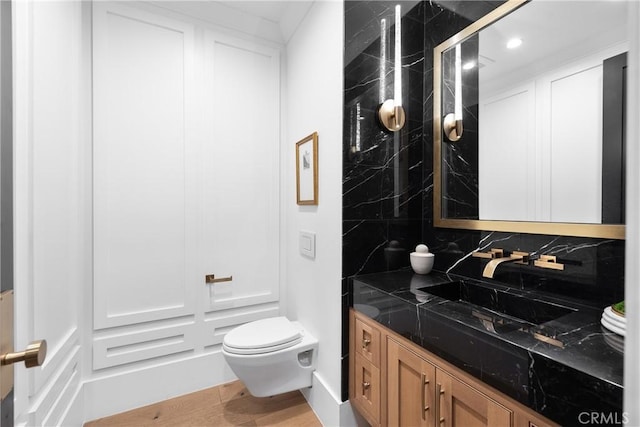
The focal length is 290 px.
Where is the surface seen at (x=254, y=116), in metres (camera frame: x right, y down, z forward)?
(-0.50, -0.74, 2.18)

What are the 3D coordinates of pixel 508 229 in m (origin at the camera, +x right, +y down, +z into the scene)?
(0.92, 0.08, 1.39)

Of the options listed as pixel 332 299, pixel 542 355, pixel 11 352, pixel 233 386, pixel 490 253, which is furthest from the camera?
pixel 233 386

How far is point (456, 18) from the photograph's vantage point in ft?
5.31

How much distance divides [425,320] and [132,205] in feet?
5.98

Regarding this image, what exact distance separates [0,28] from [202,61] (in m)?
1.59

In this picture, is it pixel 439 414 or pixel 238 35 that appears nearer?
pixel 439 414

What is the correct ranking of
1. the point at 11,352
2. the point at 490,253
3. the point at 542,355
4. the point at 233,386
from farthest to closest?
the point at 233,386, the point at 490,253, the point at 542,355, the point at 11,352

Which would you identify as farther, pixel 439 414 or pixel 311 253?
pixel 311 253

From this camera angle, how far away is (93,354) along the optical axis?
68.4 inches

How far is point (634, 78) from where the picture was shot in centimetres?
35

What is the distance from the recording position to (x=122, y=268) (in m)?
1.80

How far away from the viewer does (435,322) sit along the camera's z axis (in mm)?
1048

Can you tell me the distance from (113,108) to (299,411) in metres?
2.24

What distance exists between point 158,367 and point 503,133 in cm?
250

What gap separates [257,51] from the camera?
2182 mm

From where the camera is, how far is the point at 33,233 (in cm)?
110

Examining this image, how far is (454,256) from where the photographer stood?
64.9 inches

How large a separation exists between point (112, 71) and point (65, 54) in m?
0.37

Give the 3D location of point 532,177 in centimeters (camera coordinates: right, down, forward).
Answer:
(100, -17, 134)

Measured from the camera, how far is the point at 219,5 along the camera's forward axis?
202 cm

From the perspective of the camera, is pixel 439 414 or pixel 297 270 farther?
pixel 297 270

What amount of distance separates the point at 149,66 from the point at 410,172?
6.00 ft
